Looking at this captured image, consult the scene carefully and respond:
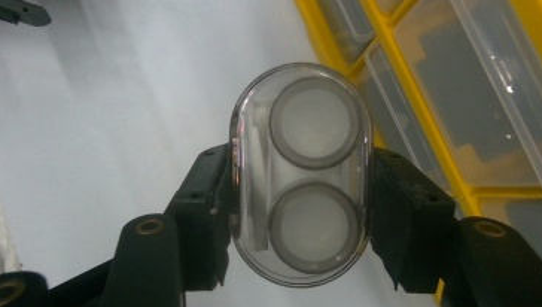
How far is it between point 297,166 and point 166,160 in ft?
0.861

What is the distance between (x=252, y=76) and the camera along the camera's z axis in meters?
0.331

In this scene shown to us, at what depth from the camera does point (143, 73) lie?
32.8 centimetres

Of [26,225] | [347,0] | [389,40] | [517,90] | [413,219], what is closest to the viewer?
[413,219]

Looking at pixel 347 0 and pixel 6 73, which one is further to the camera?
pixel 6 73

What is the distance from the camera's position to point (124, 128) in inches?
12.59

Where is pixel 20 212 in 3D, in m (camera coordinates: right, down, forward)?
(-0.243, 0.057, 0.306)

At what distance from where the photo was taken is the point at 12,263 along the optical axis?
0.362 m

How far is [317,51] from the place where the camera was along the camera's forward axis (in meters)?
0.326

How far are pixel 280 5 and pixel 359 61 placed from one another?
0.128 metres

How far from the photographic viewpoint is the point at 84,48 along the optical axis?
329mm

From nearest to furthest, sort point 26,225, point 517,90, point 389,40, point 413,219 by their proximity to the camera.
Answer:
point 413,219 → point 517,90 → point 389,40 → point 26,225

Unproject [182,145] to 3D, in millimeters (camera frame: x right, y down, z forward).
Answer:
(-88, -8, 320)

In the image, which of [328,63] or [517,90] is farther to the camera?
[328,63]

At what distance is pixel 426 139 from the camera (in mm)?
220

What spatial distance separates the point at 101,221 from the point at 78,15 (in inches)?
8.44

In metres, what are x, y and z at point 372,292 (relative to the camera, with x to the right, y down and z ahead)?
(0.097, 0.133, 0.309)

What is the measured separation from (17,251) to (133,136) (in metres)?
0.153

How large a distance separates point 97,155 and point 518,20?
13.08 inches

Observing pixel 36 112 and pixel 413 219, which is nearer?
pixel 413 219

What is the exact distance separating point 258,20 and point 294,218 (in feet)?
0.996

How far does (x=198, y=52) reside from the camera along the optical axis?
0.332 m

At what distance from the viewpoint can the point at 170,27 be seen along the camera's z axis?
1.097ft
